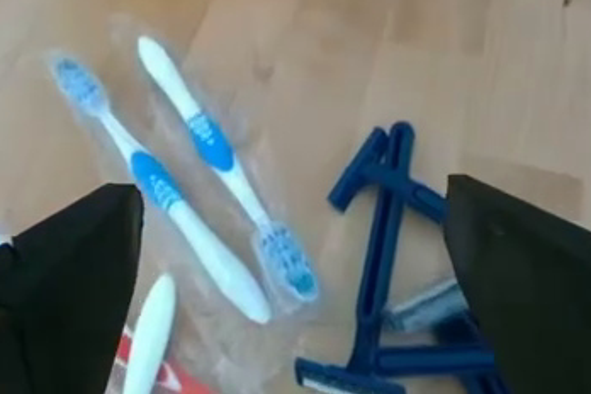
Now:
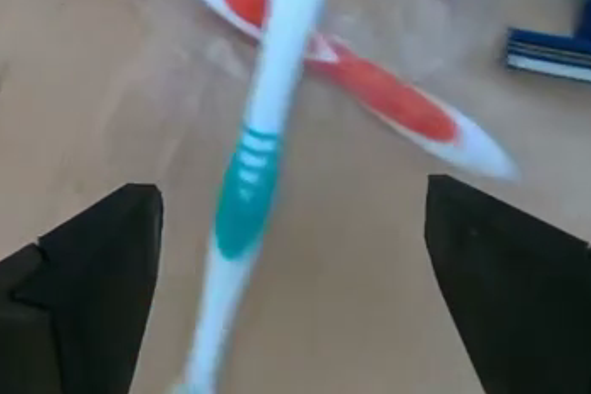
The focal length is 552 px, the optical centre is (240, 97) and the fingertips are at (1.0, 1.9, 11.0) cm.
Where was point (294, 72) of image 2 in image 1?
[148, 392]
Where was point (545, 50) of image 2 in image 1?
[320, 376]
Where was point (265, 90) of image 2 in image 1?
out of view
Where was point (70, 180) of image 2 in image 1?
out of view
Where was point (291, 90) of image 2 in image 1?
out of view
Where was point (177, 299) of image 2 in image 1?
out of view
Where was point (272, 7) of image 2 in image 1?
[132, 345]
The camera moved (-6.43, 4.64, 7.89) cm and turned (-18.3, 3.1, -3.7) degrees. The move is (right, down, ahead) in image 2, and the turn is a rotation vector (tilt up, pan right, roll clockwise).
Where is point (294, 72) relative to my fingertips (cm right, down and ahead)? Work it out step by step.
Match in image 1: (148, 392)
Lens distortion: small
Corrected for the turn = (148, 392) rotated by (18.3, -3.1, 3.7) degrees = (116, 188)
Parallax in x = 116 − 294 = -178 px
Pixels from centre = 116 − 240 = -124 px
Depth = (focal length × move right − pixels from centre × move ahead) ÷ parallax = (552 × (-6.43) − (-124) × 7.89) ÷ (-178) = (-3549.36 − (-978.36)) ÷ (-178) = -2571 ÷ (-178) = 14.4 cm
Right of the camera = (x − centre x) × depth ÷ focal length = (294 − 240) × 14.4 ÷ 552 = 1.4 cm
Down from the camera = (y − centre y) × depth ÷ focal length = (72 − 97) × 14.4 ÷ 552 = -0.7 cm
From the fingertips = (right, down, depth) − fingertips = (1.4, -0.7, 14.4) − (1.0, 1.9, 11.0) = (0.4, -2.6, 3.4) cm
Is that point where the fingertips would close? no
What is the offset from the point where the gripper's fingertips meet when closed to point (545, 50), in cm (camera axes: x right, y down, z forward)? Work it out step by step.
Match in image 1: (320, 376)
Lens distortion: small
Corrected for the turn = (320, 376) rotated by (18.3, -3.1, 3.7) degrees = (272, 182)
Parallax in x = 272 − 545 = -273 px
Pixels from centre = 272 − 240 = 32 px
Depth = (focal length × move right − pixels from centre × move ahead) ÷ parallax = (552 × (-6.43) − 32 × 7.89) ÷ (-273) = (-3549.36 − 252.48) ÷ (-273) = -3801.84 ÷ (-273) = 13.9 cm
Right of the camera = (x − centre x) × depth ÷ focal length = (545 − 240) × 13.9 ÷ 552 = 7.7 cm
Down from the camera = (y − centre y) × depth ÷ focal length = (50 − 97) × 13.9 ÷ 552 = -1.2 cm
From the fingertips = (right, down, depth) − fingertips = (7.7, -1.2, 13.9) − (1.0, 1.9, 11.0) = (6.7, -3.1, 2.9) cm
Is that point where the fingertips would close? no
